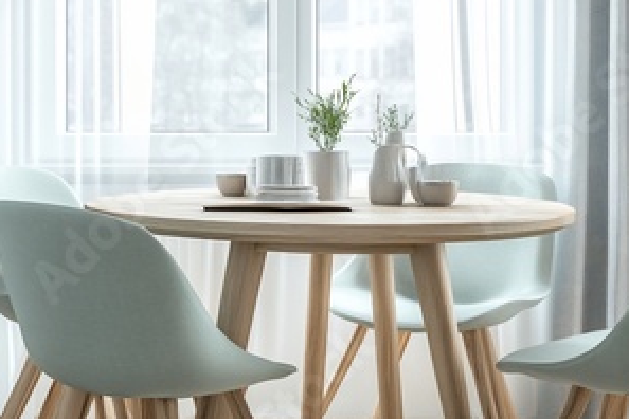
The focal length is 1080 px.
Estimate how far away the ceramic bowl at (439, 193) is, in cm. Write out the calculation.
Endpoints: (416, 192), (457, 192)
True size ≈ 8.9 cm
Size in pixels = 457 - 416 = 41 px
Depth = focal length × true size / size in pixels = 1080 × 8.9 / 41 = 234.4 cm
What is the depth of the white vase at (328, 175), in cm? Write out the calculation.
Endpoints: (328, 150), (328, 201)
True size ≈ 11.7 cm
Size in pixels = 201 - 150 = 51 px
Depth = focal length × true size / size in pixels = 1080 × 11.7 / 51 = 247.8 cm
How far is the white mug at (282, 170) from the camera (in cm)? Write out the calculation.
Endpoints: (255, 171), (303, 170)
True size ≈ 11.2 cm
Size in pixels = √((303 - 255)² + (171 - 170)²) = 48 px
Depth = focal length × true size / size in pixels = 1080 × 11.2 / 48 = 252.0 cm
